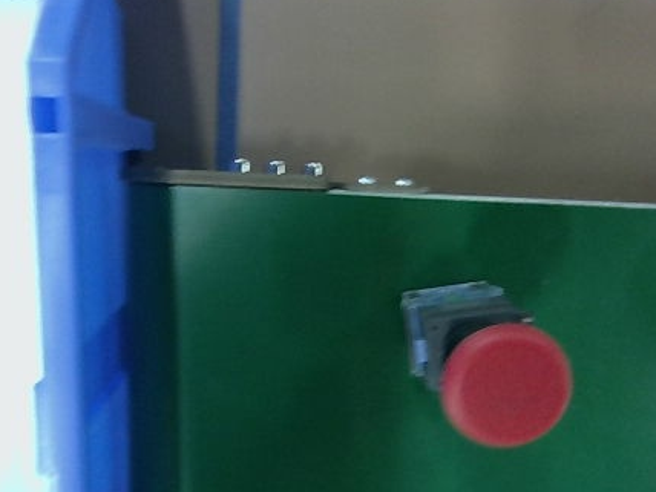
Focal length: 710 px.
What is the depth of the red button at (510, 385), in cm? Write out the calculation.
True size ≈ 4.0 cm
Opposite edges: (442, 385), (570, 385)
Apparent size = 570 - 442 = 128 px
Distance = focal length · true size / apparent size = 710 · 4.0 / 128 = 22.2 cm
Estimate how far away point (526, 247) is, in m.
0.277
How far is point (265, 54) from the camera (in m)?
0.333
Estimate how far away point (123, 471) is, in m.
0.276
